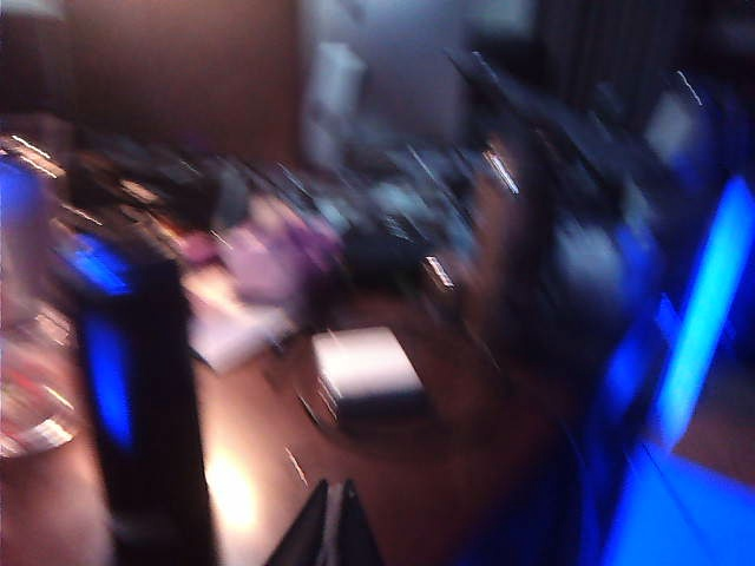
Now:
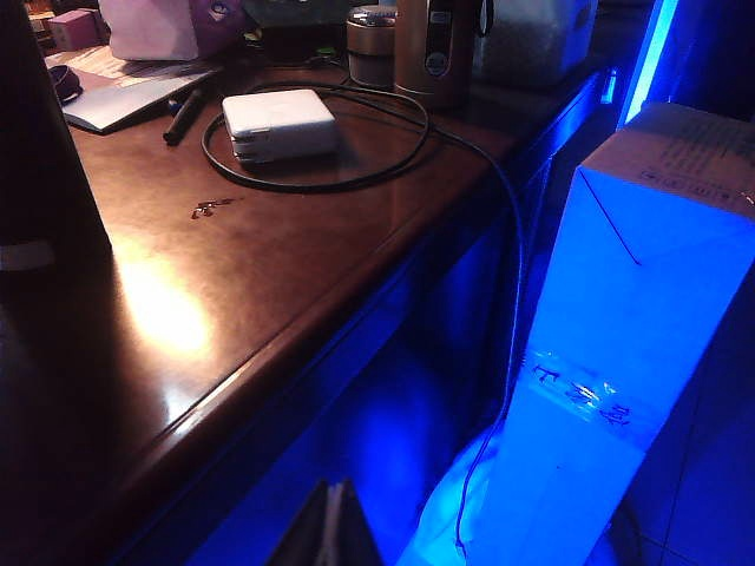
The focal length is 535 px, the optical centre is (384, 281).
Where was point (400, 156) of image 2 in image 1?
[472, 408]
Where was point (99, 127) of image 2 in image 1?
[214, 366]
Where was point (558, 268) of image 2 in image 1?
[631, 541]
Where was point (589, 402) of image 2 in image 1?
out of view
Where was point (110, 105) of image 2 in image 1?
[220, 337]
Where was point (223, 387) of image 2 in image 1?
out of view
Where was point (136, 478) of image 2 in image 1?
out of view
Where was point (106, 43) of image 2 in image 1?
[218, 264]
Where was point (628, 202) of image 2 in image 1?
[697, 492]
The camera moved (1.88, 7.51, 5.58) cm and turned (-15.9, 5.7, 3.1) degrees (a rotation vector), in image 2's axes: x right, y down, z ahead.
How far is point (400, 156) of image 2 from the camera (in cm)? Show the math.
Same point in image 1: (472, 408)
Lens distortion: small
Corrected for the turn = (472, 408) rotated by (15.9, -5.7, -3.1) degrees = (419, 253)
Shift in y = 253 - 156 = 97 px
Pixels from centre = 253 - 281 = -28 px
Depth = (focal length * move down - pixels from centre * move ahead) / shift = (535 * 7.51 - (-28) * 5.58) / 97 = (4017.85 - (-156.24)) / 97 = 4174.09 / 97 = 43.0 cm
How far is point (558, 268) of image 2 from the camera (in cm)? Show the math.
Same point in image 1: (631, 541)
Lens distortion: small
Corrected for the turn = (631, 541) rotated by (15.9, -5.7, -3.1) degrees = (560, 359)
Shift in y = 359 - 268 = 91 px
Pixels from centre = 359 - 281 = 78 px
Depth = (focal length * move down - pixels from centre * move ahead) / shift = (535 * 7.51 - 78 * 5.58) / 91 = (4017.85 - 435.24) / 91 = 3582.61 / 91 = 39.4 cm
